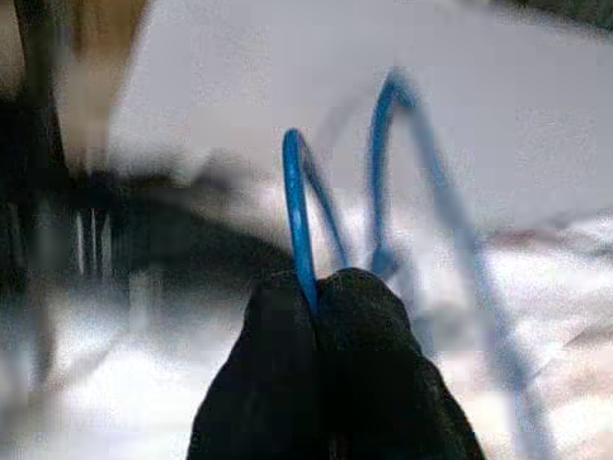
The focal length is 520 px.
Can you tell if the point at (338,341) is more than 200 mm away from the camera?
no
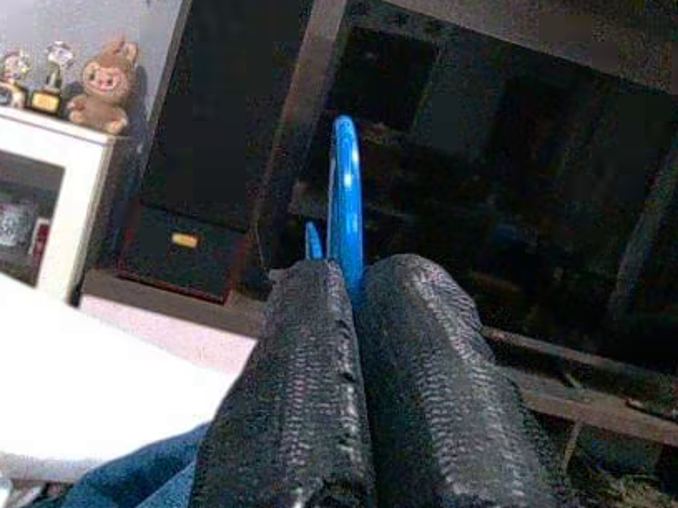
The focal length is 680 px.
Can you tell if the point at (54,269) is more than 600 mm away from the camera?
yes
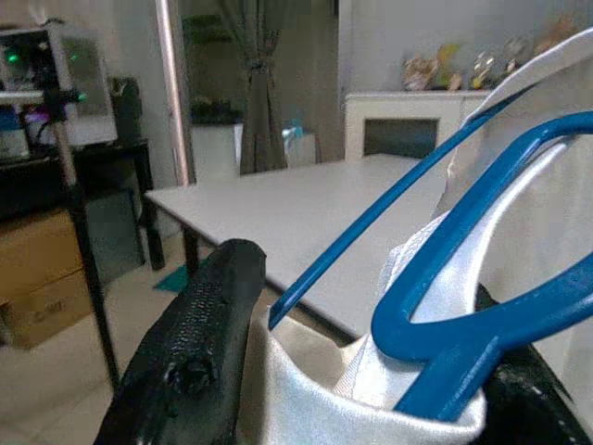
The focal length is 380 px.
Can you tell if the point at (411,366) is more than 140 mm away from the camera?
no
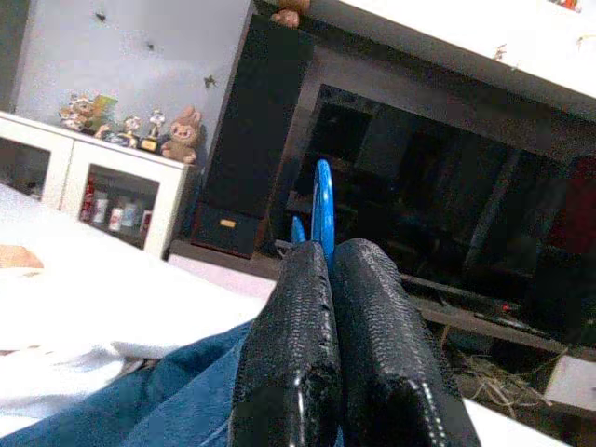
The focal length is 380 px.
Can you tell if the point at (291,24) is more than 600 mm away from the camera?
yes
